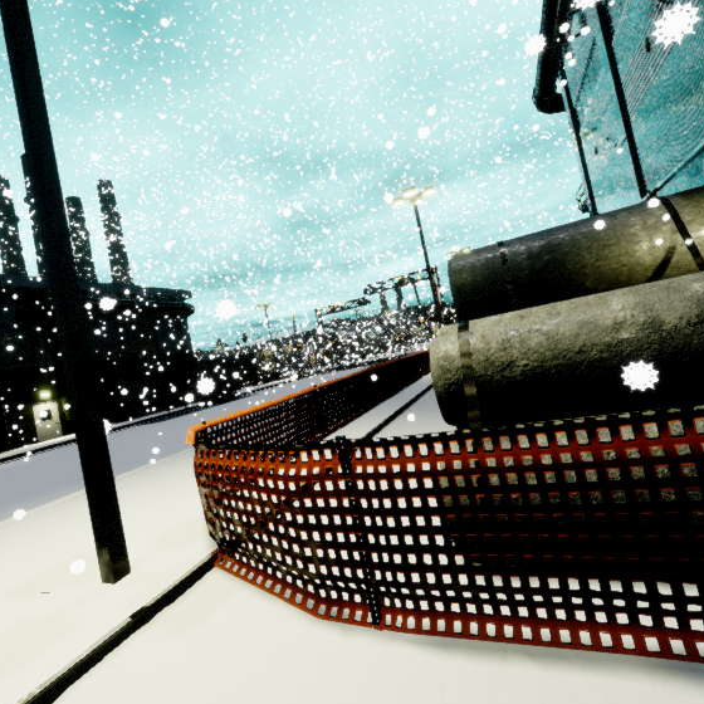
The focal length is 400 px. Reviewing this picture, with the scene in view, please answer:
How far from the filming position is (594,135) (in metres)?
19.8

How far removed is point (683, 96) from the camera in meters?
11.0

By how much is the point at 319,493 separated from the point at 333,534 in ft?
0.92

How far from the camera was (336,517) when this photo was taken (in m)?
4.57

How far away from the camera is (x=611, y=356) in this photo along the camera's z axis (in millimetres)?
3082

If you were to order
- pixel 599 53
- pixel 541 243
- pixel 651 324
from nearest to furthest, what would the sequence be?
pixel 651 324 → pixel 541 243 → pixel 599 53

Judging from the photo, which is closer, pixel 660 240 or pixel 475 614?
pixel 475 614

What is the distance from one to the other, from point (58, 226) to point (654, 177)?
1738cm

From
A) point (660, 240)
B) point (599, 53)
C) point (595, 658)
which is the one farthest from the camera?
point (599, 53)

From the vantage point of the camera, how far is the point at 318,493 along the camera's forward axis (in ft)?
8.99

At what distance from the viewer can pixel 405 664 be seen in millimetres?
2332

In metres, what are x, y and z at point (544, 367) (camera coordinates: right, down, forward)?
(1.52, 0.12, 3.25)

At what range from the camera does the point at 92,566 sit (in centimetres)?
412

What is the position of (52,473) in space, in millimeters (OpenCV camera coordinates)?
(-9848, 3963, 12946)

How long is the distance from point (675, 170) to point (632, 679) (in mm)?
14289

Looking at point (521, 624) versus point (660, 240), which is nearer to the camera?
point (521, 624)

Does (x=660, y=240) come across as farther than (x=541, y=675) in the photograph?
Yes

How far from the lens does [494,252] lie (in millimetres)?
9438

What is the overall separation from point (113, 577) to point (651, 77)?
58.5 ft

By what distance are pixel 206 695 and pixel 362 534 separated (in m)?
1.25

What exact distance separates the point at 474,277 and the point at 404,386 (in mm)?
6020

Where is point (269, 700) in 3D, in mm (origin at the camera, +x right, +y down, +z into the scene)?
(-456, 1912, 2251)

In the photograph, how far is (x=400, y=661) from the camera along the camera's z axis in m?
2.36
